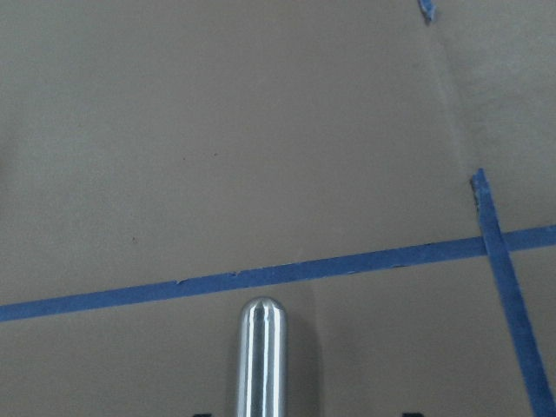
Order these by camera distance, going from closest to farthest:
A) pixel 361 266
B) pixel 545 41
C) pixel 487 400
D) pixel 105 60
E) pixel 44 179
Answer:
1. pixel 487 400
2. pixel 361 266
3. pixel 545 41
4. pixel 44 179
5. pixel 105 60

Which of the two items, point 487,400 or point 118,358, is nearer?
point 487,400

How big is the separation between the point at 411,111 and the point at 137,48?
0.210 meters

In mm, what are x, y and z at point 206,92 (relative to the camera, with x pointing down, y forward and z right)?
(-82, 278, -50)

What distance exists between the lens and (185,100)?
0.918ft

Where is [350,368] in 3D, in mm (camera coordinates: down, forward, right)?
(76, 195, 35)

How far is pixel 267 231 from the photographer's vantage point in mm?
231

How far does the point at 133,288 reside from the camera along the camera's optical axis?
0.773 feet

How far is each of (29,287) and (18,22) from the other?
25.0 centimetres

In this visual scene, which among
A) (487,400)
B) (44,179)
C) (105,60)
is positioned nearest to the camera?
(487,400)

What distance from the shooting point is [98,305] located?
0.777 feet

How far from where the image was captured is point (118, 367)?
0.220 meters

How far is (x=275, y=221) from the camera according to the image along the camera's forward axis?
23.2 centimetres

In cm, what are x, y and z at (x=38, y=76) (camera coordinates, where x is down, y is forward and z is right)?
(-10.7, 32.2, -19.2)

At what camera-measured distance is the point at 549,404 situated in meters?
0.173

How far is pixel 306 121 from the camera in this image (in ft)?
0.829

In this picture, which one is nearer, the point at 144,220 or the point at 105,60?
the point at 144,220

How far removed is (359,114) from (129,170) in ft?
0.501

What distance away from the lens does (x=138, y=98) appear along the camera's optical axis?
290 millimetres

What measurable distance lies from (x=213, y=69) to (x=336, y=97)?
0.304 ft

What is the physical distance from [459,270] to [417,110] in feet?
0.318

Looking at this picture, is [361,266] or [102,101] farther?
[102,101]

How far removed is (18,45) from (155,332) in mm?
285
